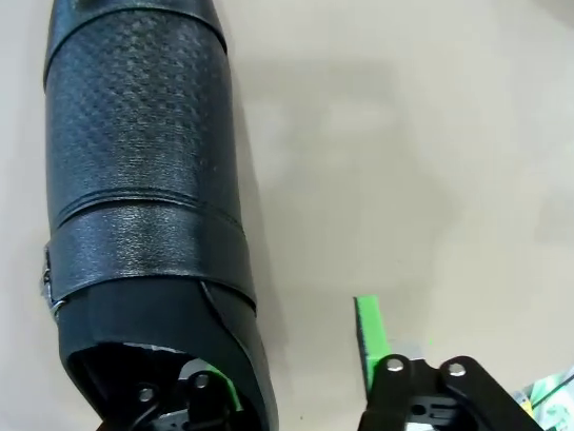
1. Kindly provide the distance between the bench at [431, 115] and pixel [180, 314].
0.150 metres.
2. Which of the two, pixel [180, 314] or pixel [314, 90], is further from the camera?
Pixel [314, 90].
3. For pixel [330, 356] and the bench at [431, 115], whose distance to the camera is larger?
Pixel [330, 356].
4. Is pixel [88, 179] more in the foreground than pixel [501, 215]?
Yes.
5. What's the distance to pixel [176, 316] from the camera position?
0.099 metres.
